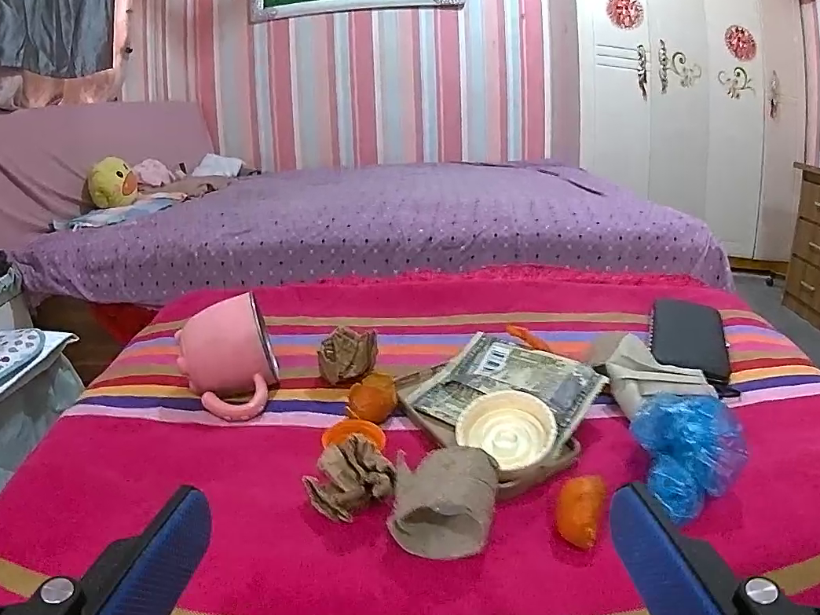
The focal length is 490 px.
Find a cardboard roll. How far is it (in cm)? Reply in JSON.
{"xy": [444, 510], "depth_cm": 22.2}
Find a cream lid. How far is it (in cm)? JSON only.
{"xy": [507, 428], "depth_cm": 29.7}
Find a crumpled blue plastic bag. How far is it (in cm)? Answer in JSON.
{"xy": [683, 448], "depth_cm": 24.6}
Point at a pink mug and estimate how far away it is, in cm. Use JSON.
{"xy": [228, 349], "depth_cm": 34.9}
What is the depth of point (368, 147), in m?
2.84
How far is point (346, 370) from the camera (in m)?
0.38
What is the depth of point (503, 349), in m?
0.38
